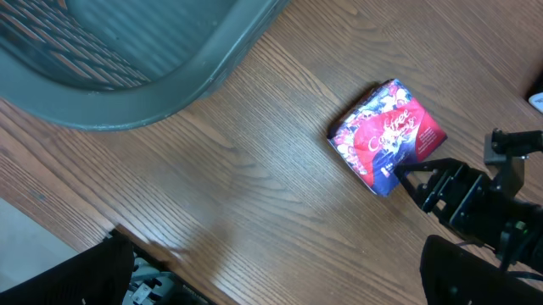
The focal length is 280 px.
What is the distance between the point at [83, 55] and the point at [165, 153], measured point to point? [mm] 170 millimeters
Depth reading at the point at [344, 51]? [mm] 425 millimeters
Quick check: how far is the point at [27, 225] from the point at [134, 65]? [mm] 276 millimeters
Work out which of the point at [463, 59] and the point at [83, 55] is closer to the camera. the point at [83, 55]
